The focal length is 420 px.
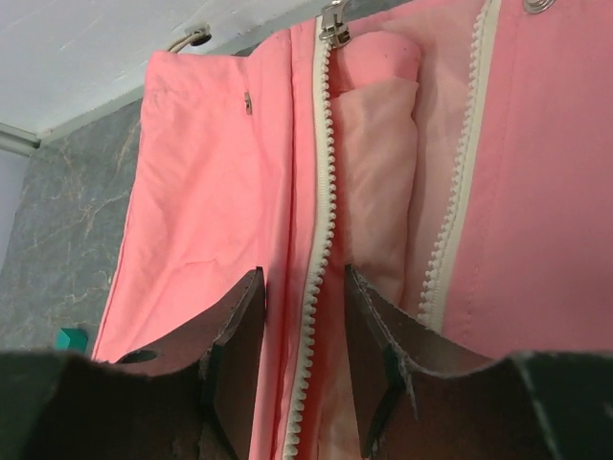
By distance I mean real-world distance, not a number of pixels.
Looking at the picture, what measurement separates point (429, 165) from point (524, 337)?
0.215 ft

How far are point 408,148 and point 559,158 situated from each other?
0.049 meters

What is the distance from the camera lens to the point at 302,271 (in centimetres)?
14.9

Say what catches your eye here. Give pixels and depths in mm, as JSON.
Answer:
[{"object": "metal slider", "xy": [331, 25], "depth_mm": 161}]

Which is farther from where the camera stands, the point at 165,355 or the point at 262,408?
the point at 262,408

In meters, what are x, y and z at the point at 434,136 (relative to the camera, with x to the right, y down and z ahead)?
(0.046, -0.033, 0.148)

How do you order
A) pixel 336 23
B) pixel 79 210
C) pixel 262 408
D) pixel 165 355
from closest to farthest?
pixel 165 355, pixel 262 408, pixel 336 23, pixel 79 210

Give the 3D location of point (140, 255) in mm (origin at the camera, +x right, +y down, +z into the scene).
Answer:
(-98, 15, 244)

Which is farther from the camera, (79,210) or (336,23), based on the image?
(79,210)

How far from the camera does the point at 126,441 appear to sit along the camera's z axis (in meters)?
0.045

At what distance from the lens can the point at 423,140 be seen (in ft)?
0.498

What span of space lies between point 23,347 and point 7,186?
28.4 cm

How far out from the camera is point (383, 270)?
0.144 metres

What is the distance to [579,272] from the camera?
107mm

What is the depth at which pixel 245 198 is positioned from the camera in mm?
209

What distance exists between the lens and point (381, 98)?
0.151 m

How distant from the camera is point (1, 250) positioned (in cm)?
56.9

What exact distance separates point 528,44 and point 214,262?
166 millimetres
